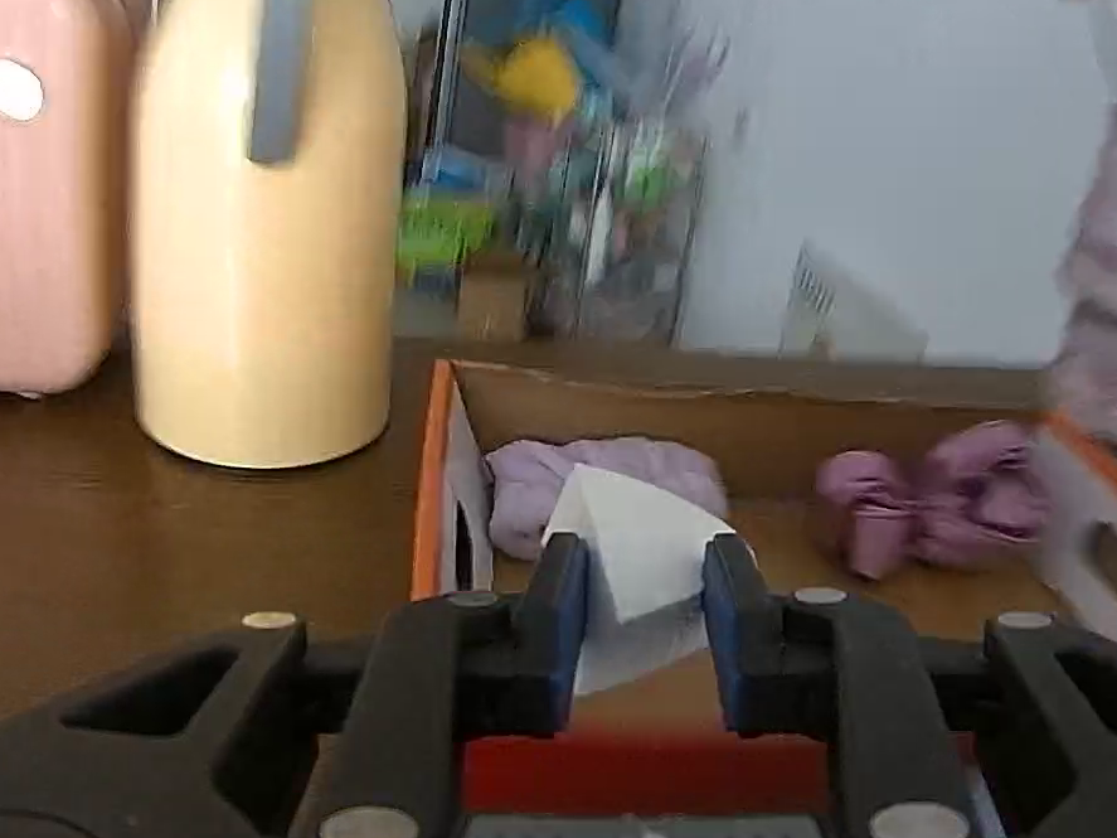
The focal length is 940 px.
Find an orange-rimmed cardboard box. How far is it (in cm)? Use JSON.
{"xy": [436, 479], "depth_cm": 33.0}
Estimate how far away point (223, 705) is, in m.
0.07
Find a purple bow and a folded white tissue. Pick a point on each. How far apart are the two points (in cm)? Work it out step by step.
Purple bow: at (933, 492), depth ≈ 44.7 cm
Folded white tissue: at (637, 548), depth ≈ 15.1 cm
Difference across the image ≈ 14.9 cm
Depth difference = 44.7 - 15.1 = 29.6 cm
Straight-line distance = √(difference across the image² + depth difference²) = √(14.9² + 29.6²) = 33.1 cm
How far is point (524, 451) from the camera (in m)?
0.43
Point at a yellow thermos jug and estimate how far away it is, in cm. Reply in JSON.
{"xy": [266, 226], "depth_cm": 39.0}
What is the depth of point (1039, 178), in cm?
106.0
